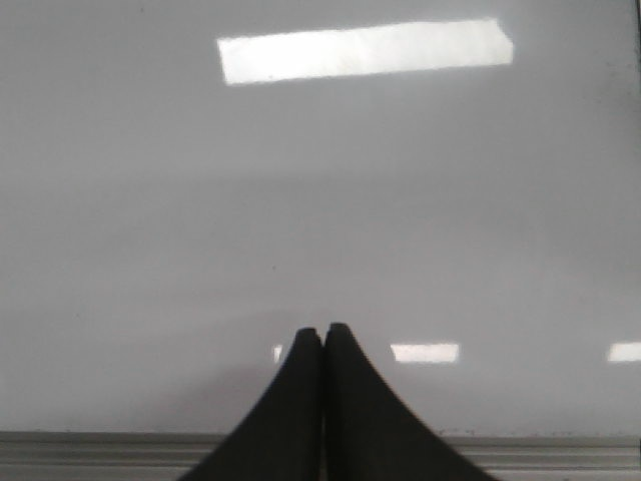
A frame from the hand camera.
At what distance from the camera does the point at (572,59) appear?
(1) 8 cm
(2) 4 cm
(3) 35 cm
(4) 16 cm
4
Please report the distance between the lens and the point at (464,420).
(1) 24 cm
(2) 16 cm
2
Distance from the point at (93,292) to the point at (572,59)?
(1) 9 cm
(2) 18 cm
2
